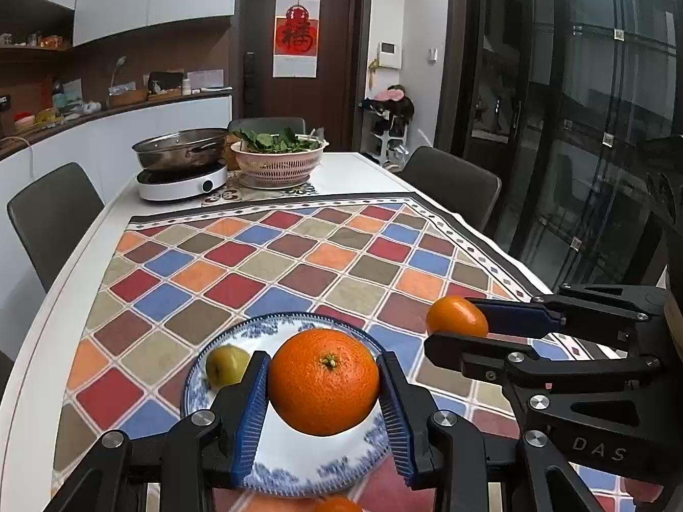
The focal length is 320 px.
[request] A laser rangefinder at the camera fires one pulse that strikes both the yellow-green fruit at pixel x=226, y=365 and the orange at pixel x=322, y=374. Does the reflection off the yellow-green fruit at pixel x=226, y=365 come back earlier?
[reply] No.
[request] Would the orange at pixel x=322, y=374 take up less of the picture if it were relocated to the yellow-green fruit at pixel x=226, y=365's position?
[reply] Yes.
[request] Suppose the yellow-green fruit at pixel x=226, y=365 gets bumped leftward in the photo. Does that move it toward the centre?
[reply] No.
